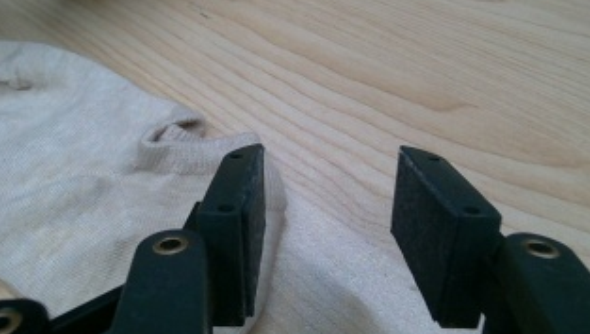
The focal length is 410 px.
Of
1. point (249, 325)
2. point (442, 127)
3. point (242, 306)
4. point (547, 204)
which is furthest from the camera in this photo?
point (442, 127)

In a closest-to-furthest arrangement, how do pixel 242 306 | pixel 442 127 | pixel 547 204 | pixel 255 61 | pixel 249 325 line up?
1. pixel 242 306
2. pixel 249 325
3. pixel 547 204
4. pixel 442 127
5. pixel 255 61

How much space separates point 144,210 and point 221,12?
123mm

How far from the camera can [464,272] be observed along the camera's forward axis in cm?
7.5

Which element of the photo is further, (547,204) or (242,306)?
(547,204)

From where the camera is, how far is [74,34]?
201 millimetres

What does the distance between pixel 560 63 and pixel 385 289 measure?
151 millimetres

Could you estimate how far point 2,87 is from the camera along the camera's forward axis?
0.177 metres

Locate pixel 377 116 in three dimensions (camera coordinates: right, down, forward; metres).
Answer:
(0.035, -0.021, 0.172)

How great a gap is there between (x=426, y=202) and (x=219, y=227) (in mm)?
42

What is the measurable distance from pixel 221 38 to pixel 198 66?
2.3cm

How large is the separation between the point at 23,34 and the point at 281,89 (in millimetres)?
133

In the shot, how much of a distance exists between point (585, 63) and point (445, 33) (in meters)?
0.067

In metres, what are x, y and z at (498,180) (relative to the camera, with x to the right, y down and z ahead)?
(0.076, 0.005, 0.153)

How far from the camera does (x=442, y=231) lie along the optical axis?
0.077 meters

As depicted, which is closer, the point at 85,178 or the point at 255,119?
the point at 85,178

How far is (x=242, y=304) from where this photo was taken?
77mm

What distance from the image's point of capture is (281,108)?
0.173 metres

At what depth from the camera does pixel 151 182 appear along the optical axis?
0.488 ft

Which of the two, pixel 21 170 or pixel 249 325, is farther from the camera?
pixel 21 170

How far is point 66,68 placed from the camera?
0.185 metres

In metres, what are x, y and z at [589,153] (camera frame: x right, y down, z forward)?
(0.117, -0.005, 0.162)

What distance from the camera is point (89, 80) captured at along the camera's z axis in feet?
0.593
